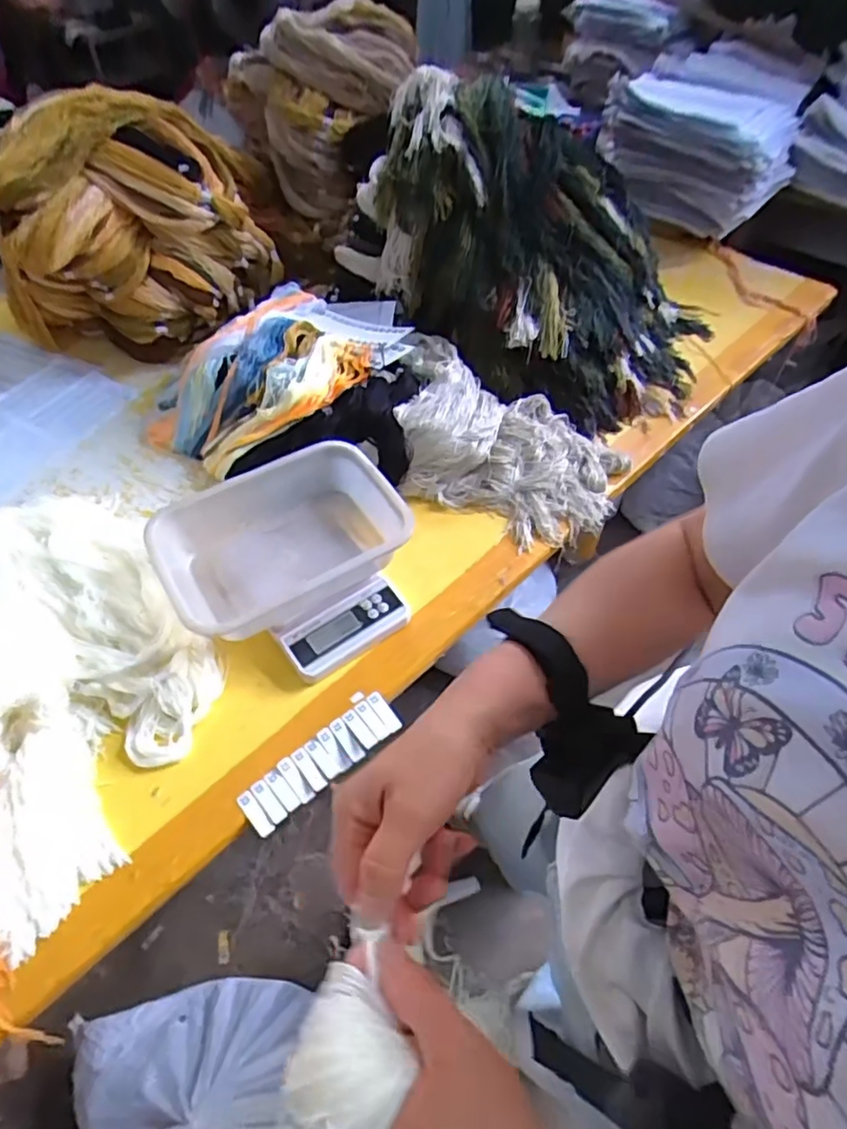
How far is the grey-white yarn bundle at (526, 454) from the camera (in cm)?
89.1
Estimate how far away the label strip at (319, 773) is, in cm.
66.1
